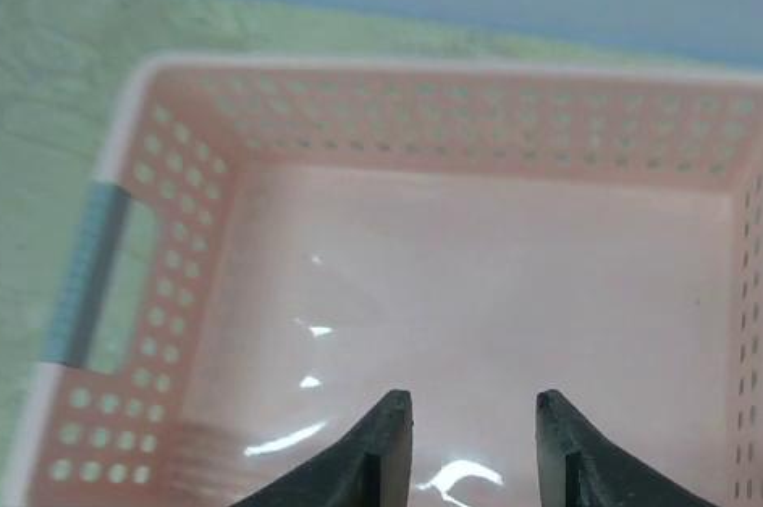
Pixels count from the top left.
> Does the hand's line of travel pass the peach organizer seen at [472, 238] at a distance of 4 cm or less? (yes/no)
No
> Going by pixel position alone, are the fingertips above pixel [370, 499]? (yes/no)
Yes.
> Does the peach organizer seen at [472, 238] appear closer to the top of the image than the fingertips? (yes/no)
Yes.
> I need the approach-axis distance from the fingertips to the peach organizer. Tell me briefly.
Approx. 16.5 cm.
